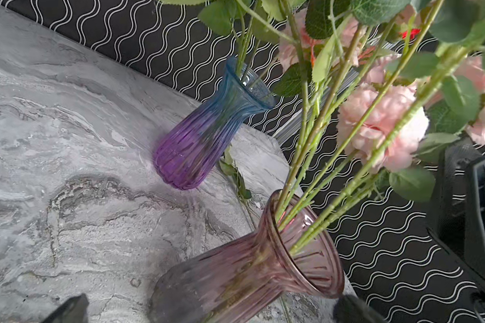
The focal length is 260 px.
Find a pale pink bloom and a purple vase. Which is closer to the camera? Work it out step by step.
Pale pink bloom: at (390, 110), depth ≈ 20.5 cm
Purple vase: at (213, 290), depth ≈ 26.7 cm
Comparison: 20.5 < 26.7
Closer: pale pink bloom
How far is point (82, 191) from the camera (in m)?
0.36
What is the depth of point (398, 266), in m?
0.67
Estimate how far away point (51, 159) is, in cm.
35.8
